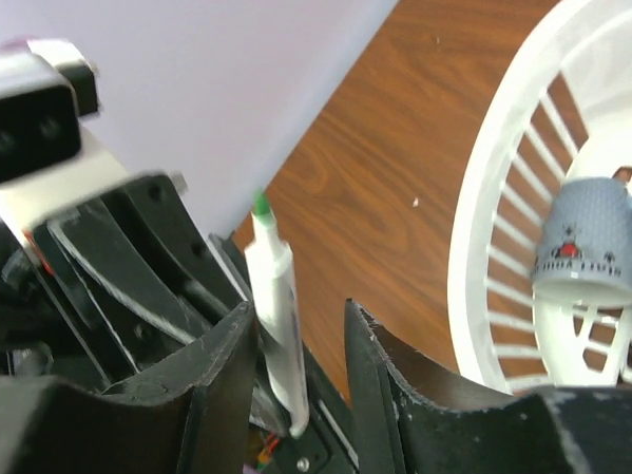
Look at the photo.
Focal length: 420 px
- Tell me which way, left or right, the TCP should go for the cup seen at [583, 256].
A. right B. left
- A. right
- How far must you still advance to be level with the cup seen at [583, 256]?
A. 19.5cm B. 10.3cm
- B. 10.3cm
